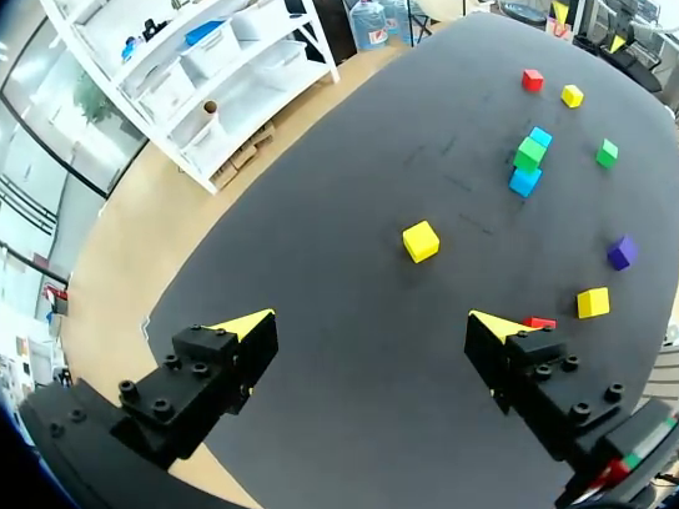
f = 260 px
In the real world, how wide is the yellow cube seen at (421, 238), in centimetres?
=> Somewhere near 3.5 centimetres.
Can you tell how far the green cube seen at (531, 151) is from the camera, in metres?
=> Approximately 0.264 metres.
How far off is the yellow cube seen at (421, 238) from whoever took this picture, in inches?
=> Somewhere near 10.9 inches.
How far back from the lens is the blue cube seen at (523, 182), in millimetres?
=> Roughly 286 millimetres from the viewpoint.
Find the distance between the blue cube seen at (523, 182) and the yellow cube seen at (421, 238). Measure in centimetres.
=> It comes to 15.2 centimetres.
